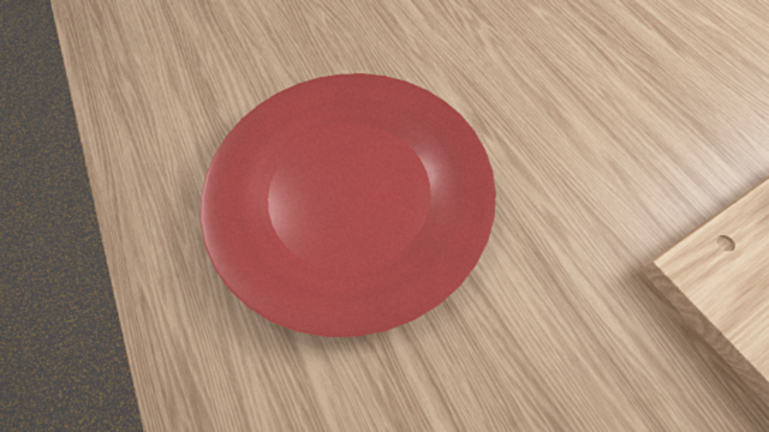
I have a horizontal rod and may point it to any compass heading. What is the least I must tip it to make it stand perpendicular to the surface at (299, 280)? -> around 73 deg
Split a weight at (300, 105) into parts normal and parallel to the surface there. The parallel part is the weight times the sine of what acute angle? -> around 14 deg
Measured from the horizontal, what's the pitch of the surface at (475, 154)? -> around 14 deg
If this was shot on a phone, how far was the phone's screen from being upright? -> around 66 deg
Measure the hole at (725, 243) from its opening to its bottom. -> around 3 mm
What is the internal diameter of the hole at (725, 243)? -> around 14 mm
